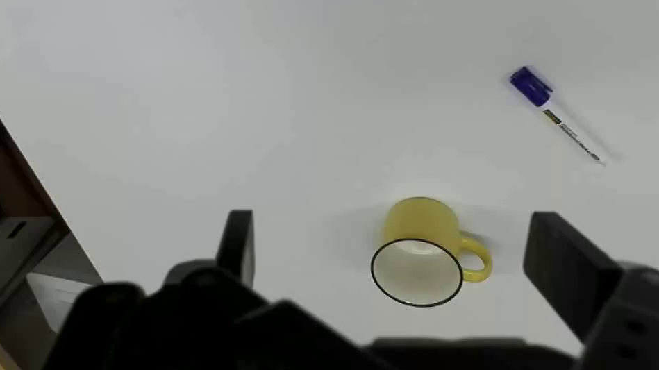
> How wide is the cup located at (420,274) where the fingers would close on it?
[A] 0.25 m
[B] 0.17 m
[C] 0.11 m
C
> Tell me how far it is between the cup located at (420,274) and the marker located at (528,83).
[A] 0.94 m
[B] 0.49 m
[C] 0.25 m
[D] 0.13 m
C
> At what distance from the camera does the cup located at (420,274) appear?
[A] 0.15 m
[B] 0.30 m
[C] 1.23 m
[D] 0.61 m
D
